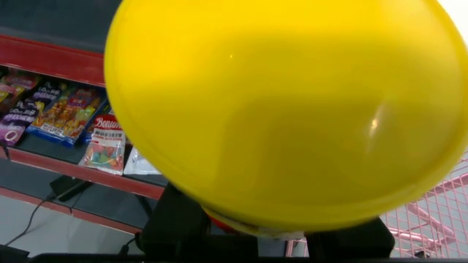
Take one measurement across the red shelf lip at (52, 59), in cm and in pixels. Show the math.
Physical span ≈ 4.0 cm
Opposite edges: (49, 75), (55, 45)
Span in pixels = √((55 − 49)² + (75 − 45)²) = 31 px
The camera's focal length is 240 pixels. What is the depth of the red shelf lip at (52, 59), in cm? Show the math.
Distance from the camera = focal length × physical span / span in pixels = 240 × 4.0 / 31 = 31.0 cm
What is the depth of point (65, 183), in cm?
100.1
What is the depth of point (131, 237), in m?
0.991
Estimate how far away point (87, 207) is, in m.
0.985
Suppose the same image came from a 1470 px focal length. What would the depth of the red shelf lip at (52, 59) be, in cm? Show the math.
Distance from the camera = focal length × physical span / span in pixels = 1470 × 4.0 / 31 = 189.7 cm
